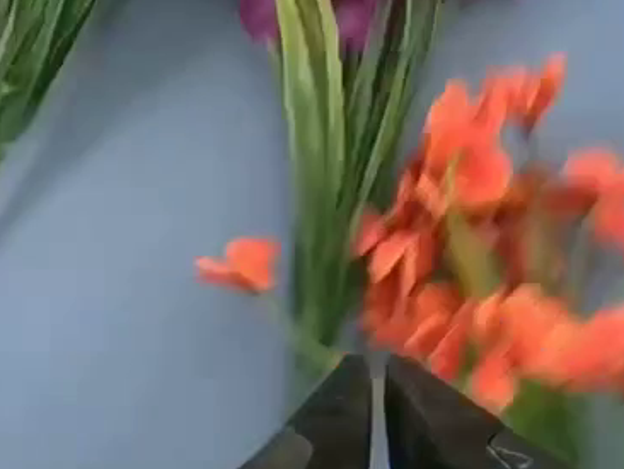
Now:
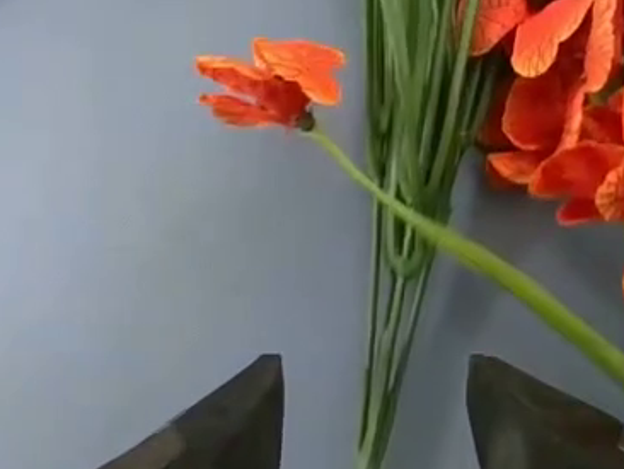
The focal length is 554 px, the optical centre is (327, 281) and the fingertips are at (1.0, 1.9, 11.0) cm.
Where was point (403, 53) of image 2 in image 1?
[311, 250]
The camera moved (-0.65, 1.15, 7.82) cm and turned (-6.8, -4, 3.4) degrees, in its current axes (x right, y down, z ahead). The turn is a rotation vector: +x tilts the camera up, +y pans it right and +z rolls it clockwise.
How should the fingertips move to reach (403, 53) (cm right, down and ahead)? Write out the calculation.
In image 1: (311, 250)
Lens distortion: small
Corrected for the turn = (311, 250) rotated by (6.8, 4, -3.4) degrees = (346, 183)
Shift in y = 183 - 53 = 130 px
Pixels from centre = 183 - 281 = -98 px
Depth = (focal length · move down - pixels from centre · move ahead) / shift = (554 · 1.15 - (-98) · 7.82) / 130 = (637.1 - (-766.36)) / 130 = 1403.46 / 130 = 10.8 cm
Right of the camera = (x - centre x) · depth / focal length = (403 - 327) · 10.8 / 554 = 1.5 cm
Down from the camera = (y - centre y) · depth / focal length = (53 - 281) · 10.8 / 554 = -4.4 cm
Offset = (right, down, depth) - fingertips = (1.5, -4.4, 10.8) - (1.0, 1.9, 11.0) = (0.5, -6.3, -0.2) cm
Between the fingers? no
